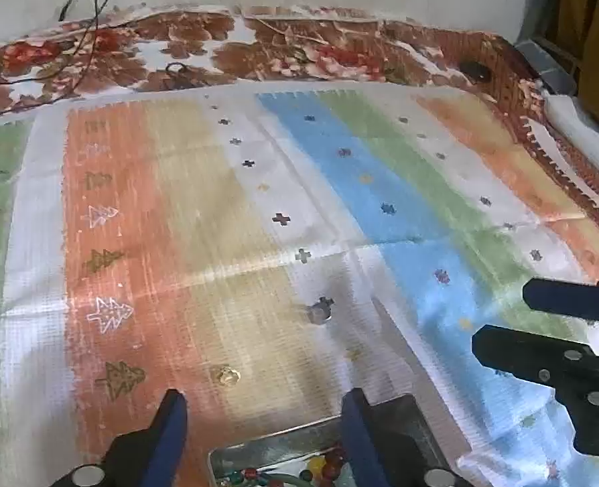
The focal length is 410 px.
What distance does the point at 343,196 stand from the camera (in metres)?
0.50

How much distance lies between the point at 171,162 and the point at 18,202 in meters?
0.20

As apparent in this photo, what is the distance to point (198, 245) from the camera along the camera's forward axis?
0.40 meters

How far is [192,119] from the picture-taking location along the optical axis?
59.0 cm

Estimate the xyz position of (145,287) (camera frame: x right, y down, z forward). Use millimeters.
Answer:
(-140, 38, 357)

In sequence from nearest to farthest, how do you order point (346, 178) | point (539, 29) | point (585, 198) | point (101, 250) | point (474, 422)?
point (474, 422), point (101, 250), point (346, 178), point (585, 198), point (539, 29)

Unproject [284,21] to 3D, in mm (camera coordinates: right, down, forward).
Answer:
(-25, -532, 879)

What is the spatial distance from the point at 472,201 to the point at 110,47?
0.75 metres

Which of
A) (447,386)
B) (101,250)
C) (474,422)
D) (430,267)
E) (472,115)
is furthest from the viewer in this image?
(472,115)

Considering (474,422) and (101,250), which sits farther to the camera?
(101,250)

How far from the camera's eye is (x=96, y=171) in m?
0.47

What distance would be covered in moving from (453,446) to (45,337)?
13.90 inches

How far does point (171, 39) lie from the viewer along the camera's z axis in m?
0.78

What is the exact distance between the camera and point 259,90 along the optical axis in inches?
27.86

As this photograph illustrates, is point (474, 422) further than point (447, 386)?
No

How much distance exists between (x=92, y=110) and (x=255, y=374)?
509 mm

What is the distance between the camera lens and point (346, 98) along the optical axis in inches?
29.18

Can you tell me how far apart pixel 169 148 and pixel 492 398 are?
481 mm

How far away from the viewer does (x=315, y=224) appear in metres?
0.45

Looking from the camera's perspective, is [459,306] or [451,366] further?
[459,306]

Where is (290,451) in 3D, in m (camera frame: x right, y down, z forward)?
(-0.004, 0.138, 0.249)

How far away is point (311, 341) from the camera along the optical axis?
34.6 centimetres

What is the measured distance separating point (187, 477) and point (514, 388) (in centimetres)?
30.4
